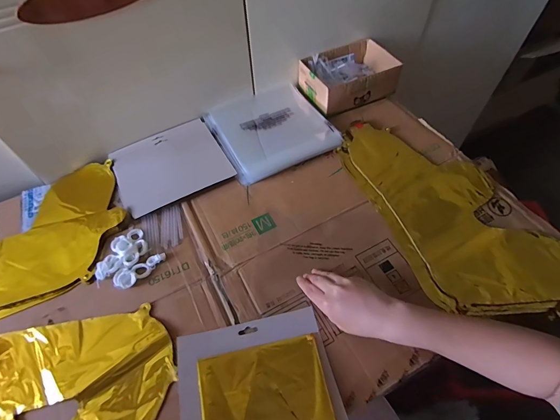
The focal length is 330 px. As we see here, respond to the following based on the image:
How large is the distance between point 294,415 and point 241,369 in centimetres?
8.3

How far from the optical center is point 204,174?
616mm

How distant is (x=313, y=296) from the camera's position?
1.465 feet

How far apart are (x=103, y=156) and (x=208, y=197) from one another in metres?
0.242

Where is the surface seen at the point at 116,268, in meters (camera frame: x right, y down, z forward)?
(-0.255, 0.091, 0.506)

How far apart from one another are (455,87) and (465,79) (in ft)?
0.135

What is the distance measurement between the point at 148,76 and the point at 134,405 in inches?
22.31

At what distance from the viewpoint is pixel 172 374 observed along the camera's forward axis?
42.5 centimetres

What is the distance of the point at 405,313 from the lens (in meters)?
0.393

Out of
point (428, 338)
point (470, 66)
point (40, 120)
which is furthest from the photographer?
point (470, 66)

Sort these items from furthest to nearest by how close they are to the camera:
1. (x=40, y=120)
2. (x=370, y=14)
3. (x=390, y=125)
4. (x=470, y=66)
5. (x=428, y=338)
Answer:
1. (x=470, y=66)
2. (x=370, y=14)
3. (x=390, y=125)
4. (x=40, y=120)
5. (x=428, y=338)

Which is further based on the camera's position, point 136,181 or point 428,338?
point 136,181

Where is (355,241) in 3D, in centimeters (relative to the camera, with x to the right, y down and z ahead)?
(12.4, 5.2, 53.9)

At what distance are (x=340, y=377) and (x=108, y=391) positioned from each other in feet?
0.982

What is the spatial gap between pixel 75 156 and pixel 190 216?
0.856ft

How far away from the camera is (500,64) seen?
46.47 inches

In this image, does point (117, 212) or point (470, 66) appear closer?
point (117, 212)

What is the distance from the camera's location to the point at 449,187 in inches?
23.04

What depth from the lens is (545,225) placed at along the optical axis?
1.830 feet

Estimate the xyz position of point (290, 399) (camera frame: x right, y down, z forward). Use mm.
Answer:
(12, 234, 403)

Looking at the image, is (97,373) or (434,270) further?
(434,270)

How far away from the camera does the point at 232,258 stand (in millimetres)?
524

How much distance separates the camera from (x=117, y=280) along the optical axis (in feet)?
1.625
